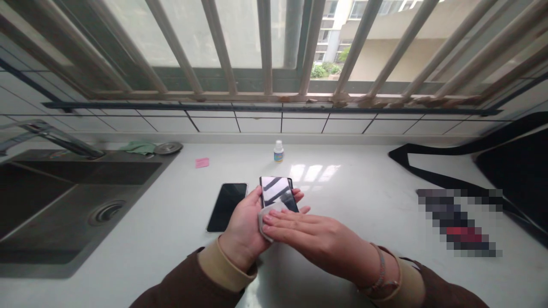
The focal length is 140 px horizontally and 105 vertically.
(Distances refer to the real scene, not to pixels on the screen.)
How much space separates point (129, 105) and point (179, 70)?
22.5 centimetres

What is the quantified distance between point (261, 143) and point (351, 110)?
1.035ft

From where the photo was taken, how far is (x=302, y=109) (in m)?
0.417

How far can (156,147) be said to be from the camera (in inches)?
19.20

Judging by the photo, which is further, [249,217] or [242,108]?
[242,108]

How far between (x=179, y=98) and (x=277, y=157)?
1.207 feet

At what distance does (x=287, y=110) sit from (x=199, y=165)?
36.8cm

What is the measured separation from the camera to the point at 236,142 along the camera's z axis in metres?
0.491

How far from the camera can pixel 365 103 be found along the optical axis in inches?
15.73

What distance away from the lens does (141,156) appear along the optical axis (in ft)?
1.570

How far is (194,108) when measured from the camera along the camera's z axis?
41.6 centimetres

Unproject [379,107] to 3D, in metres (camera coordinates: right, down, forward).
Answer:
(0.304, -0.188, 0.411)

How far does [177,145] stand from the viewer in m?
0.505

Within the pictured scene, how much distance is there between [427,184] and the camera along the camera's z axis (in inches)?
15.66

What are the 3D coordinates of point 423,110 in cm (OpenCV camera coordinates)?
(43.9, -18.0, 41.5)

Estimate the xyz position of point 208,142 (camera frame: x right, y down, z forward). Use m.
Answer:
(-0.254, -0.062, 0.504)

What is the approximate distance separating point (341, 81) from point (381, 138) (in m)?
0.310

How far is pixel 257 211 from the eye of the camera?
24.0cm

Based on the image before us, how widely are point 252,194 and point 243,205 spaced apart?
1.32 inches
